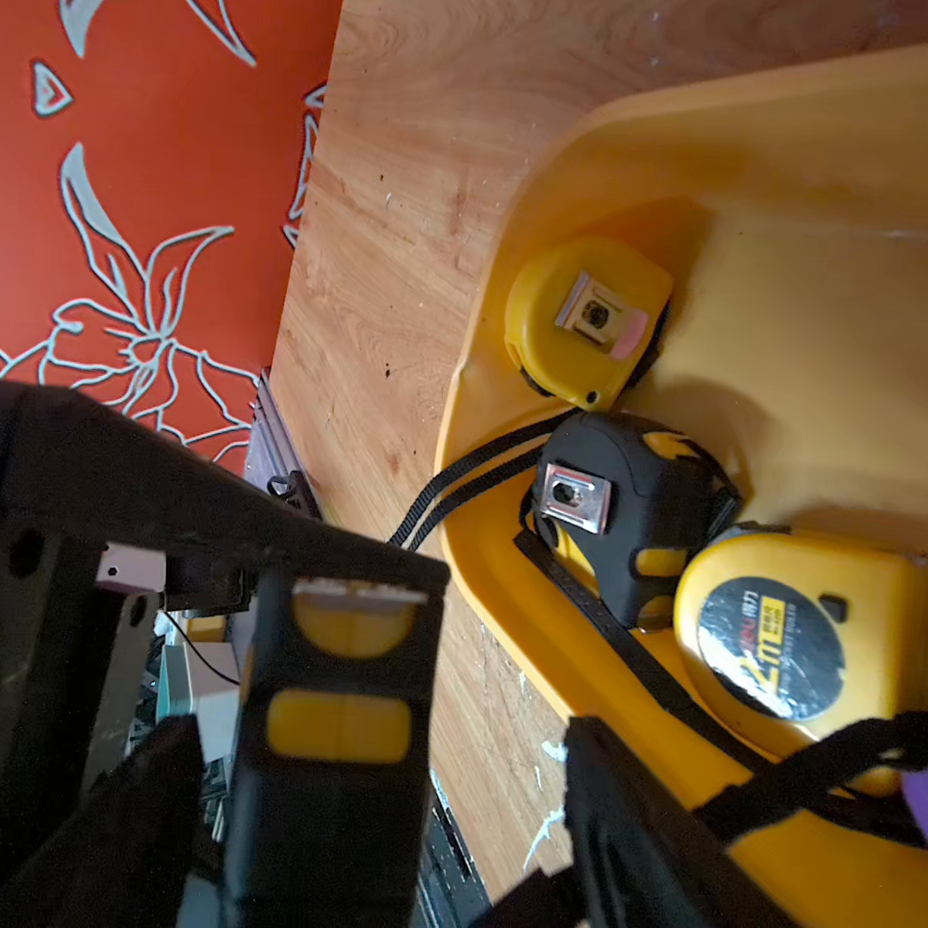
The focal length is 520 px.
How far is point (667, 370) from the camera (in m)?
0.203
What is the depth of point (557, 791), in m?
0.243
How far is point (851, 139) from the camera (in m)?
0.121
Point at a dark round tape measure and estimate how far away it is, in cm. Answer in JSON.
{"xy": [770, 643], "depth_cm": 14.2}
